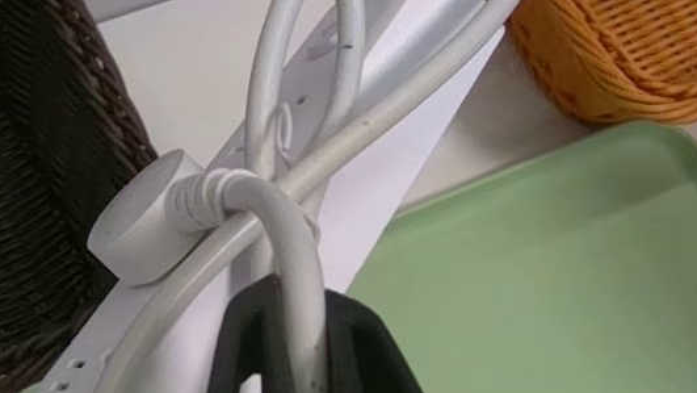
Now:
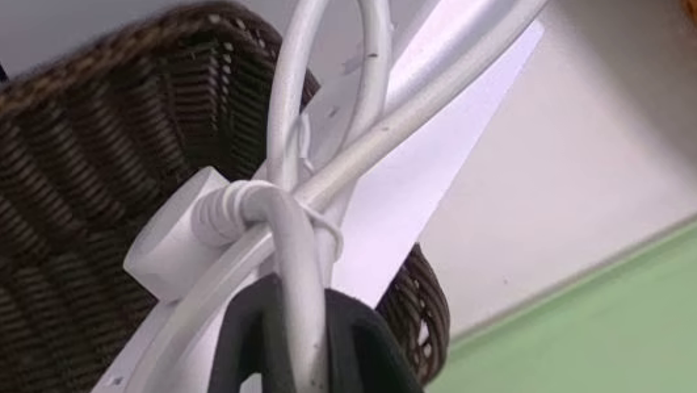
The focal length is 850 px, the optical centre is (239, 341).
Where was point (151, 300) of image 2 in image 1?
out of view
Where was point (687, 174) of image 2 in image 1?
[465, 141]
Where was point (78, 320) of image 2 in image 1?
out of view
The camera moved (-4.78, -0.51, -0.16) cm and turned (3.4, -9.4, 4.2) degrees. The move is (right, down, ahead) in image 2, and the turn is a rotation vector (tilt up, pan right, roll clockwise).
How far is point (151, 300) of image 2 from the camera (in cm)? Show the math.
Same point in image 1: out of view, so can't triangulate
Estimated depth ≈ 43.3 cm
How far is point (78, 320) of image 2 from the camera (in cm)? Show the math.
Same point in image 1: out of view, so can't triangulate
Estimated depth ≈ 43.6 cm
